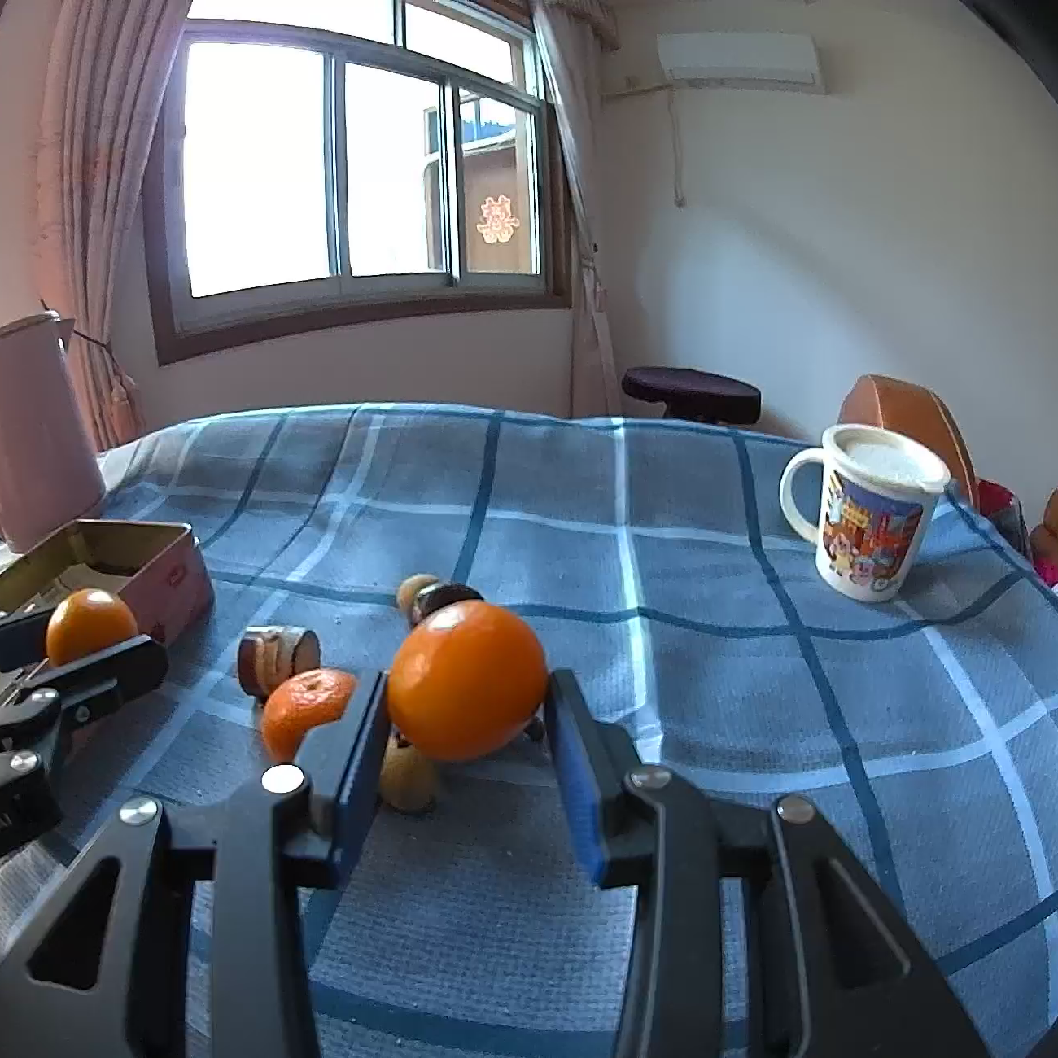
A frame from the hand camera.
The vertical direction in the picture that takes the printed mug to the orange @ (466, 681) is down.
versus the blue checked cloth @ (877, 706), the orange @ (466, 681) in camera depth: closer
depth from camera, the pink kettle vs the orange @ (466, 681): farther
the printed mug is the destination; in depth from the camera, the pink kettle goes closer
In this picture, the orange @ (466, 681) is positioned, with respect to the printed mug, to the left.
The vertical direction in the picture that takes the blue checked cloth @ (877, 706) to the pink kettle is up.
compared to the printed mug, the pink kettle is more to the left in this shot.
The side of the image the orange @ (466, 681) must move toward to reach the blue checked cloth @ (877, 706) is the right.
